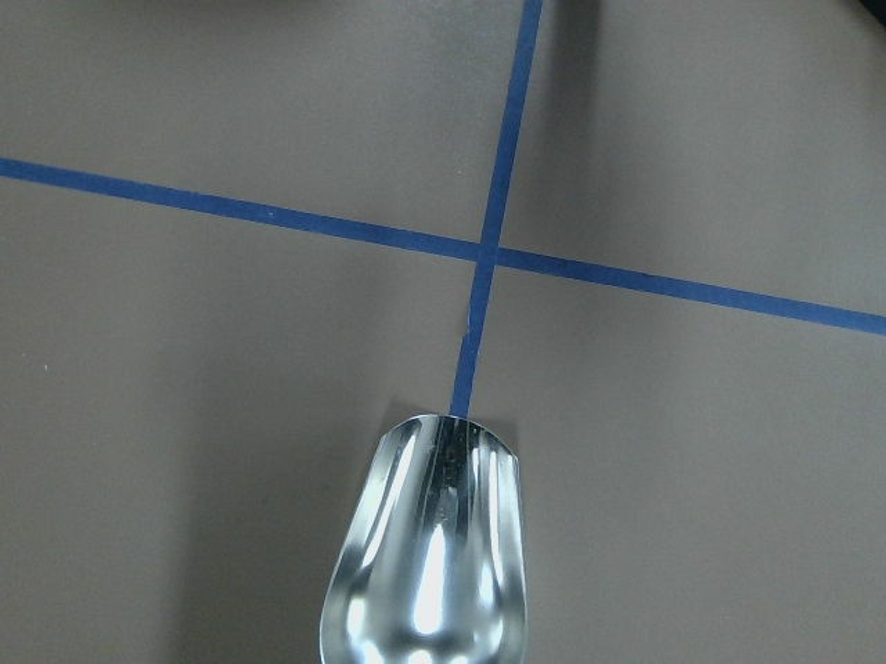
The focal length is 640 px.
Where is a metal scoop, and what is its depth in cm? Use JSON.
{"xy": [429, 581], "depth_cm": 30.9}
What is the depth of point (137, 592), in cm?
33.3
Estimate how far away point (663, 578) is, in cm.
33.9
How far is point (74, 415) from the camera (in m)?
0.336
